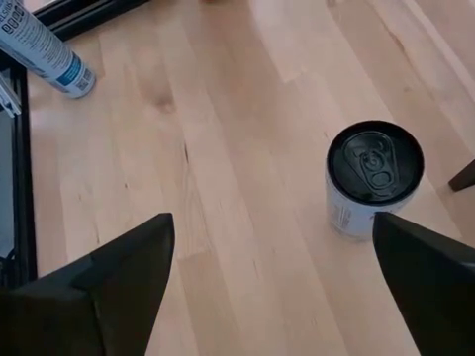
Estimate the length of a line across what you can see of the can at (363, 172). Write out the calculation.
Physical span ≈ 5.5 cm
Edge pixels: (333, 141), (399, 208)
Apparent span = √((399 − 333)² + (208 − 141)²) = 94 px
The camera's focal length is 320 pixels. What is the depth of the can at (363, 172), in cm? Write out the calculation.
Distance = focal length × physical span ÷ apparent span = 320 × 5.5 ÷ 94 = 18.7 cm
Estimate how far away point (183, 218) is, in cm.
37.7
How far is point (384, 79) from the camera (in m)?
0.370
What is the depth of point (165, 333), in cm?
34.0
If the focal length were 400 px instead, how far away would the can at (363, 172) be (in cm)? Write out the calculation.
Distance = focal length × physical span ÷ apparent span = 400 × 5.5 ÷ 94 = 23.4 cm
